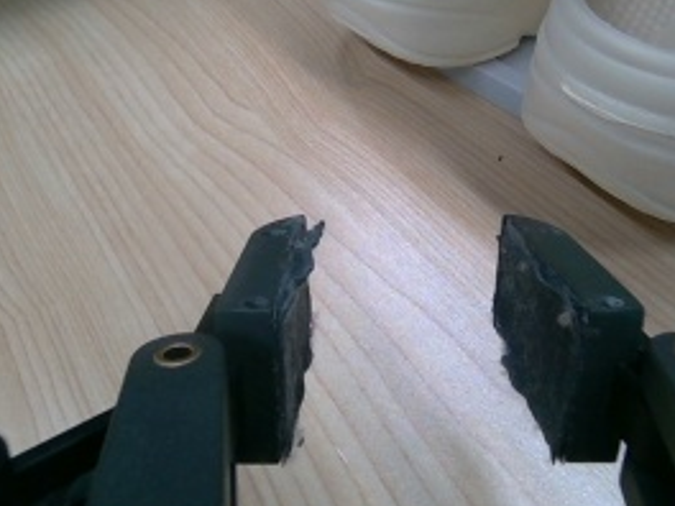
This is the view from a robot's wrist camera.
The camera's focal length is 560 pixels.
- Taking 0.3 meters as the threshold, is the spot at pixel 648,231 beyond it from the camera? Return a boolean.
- false
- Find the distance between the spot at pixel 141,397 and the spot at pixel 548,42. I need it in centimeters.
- 13.9 centimeters
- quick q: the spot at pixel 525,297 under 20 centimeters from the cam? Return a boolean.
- true
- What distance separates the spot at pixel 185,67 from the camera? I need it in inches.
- 10.1 inches
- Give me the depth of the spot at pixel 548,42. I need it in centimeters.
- 15.0 centimeters
